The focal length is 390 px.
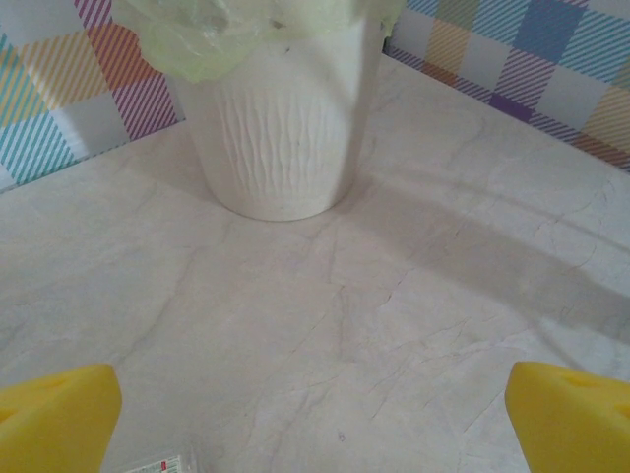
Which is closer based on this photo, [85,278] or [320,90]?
[320,90]

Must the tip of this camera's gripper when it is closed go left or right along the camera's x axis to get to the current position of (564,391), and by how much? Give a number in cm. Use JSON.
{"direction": "right", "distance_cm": 4.8}

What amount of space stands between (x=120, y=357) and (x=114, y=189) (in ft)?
0.862

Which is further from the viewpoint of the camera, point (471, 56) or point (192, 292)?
point (471, 56)

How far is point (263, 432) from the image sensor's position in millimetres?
347

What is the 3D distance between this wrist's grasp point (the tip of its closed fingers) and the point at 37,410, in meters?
0.055

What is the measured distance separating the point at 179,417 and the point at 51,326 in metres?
0.182

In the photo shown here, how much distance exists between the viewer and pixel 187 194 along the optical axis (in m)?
0.545

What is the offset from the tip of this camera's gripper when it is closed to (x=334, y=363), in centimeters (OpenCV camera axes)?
(2.4, 9.1, 29.7)

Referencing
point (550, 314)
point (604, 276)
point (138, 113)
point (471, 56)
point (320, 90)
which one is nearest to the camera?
point (320, 90)

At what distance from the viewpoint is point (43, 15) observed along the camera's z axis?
476mm

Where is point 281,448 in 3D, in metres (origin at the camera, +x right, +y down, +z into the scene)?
(-0.025, 0.186, 0.338)

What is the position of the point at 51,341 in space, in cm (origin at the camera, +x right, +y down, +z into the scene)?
(-27.0, 10.8, 40.0)

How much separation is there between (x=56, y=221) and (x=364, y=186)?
423mm

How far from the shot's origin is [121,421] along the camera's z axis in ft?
1.151

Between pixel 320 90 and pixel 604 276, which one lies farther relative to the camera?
pixel 604 276

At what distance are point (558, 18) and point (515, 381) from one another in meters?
0.759

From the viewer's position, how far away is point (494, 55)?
2.416ft

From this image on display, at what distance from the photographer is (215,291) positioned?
0.442m

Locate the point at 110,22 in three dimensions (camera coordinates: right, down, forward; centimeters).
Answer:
(-27.5, -29.8, 52.9)

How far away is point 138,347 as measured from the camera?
1.304 feet

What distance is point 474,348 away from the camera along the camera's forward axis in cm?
40.1

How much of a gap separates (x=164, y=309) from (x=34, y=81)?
36.3 centimetres

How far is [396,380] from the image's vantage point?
378 millimetres

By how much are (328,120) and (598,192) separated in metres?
0.438

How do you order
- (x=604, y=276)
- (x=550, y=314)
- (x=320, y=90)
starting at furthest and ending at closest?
(x=604, y=276) > (x=550, y=314) > (x=320, y=90)

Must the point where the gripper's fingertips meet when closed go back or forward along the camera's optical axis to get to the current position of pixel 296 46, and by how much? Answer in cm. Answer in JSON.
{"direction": "forward", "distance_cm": 23.1}
